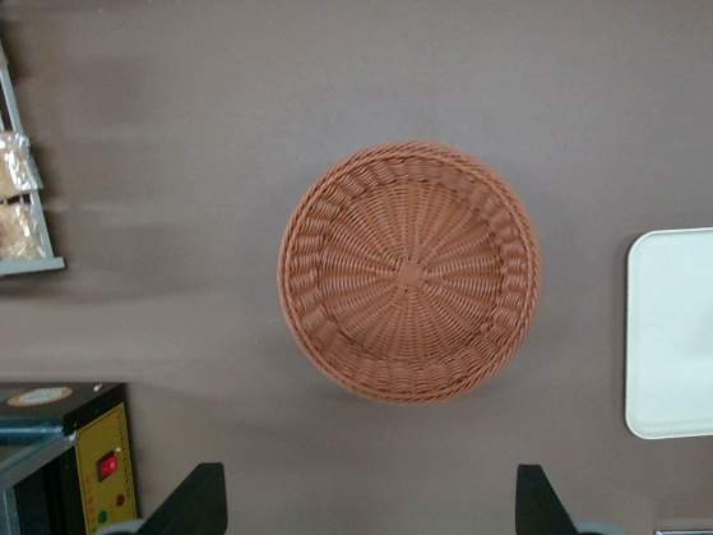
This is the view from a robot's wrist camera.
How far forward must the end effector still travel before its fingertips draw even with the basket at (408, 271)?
436 millimeters.
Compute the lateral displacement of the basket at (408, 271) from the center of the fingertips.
11 millimeters to the right.
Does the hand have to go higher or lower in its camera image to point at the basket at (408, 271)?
Up.
